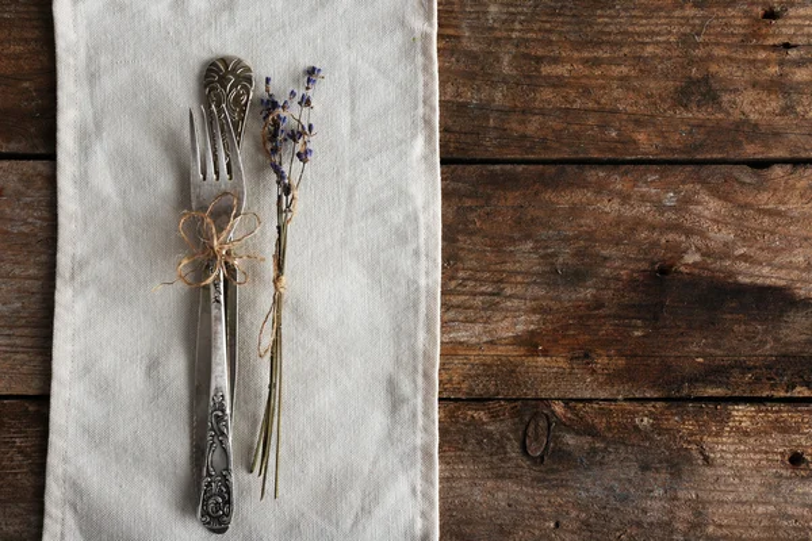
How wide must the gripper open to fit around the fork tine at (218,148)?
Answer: About 0.4 cm across.
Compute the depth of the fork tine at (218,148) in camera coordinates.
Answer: Somewhere near 55.5 cm.
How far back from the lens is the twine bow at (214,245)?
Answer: It's roughly 54.4 cm from the lens.
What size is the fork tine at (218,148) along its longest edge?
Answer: Maybe 3.5 cm.
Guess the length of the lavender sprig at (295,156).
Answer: Around 20.6 cm long.
